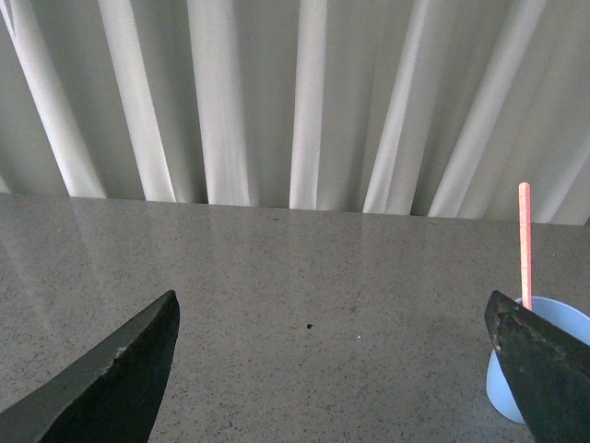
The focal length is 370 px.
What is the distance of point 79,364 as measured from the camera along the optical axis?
0.230ft

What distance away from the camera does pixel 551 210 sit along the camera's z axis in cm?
64.9

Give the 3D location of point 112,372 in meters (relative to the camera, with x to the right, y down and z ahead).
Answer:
(-0.034, 0.027, 0.069)

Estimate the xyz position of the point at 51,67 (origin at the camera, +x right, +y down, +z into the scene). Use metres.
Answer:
(-0.372, -0.244, 0.557)

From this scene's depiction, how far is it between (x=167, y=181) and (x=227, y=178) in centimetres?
10.8

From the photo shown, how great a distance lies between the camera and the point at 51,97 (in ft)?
1.89

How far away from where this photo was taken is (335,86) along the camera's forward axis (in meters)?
0.55

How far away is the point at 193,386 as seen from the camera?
36.9cm

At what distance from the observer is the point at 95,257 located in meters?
0.54

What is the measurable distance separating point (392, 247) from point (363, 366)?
0.23m

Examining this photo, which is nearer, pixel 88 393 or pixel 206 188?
pixel 88 393

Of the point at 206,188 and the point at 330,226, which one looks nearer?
the point at 330,226

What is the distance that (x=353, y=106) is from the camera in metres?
0.59

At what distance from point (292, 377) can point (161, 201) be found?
438 millimetres

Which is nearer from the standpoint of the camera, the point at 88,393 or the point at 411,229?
the point at 88,393

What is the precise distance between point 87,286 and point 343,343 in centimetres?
34.3

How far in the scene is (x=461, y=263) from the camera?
0.55 meters

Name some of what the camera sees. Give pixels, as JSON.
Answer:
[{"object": "blue cup", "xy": [502, 394]}]
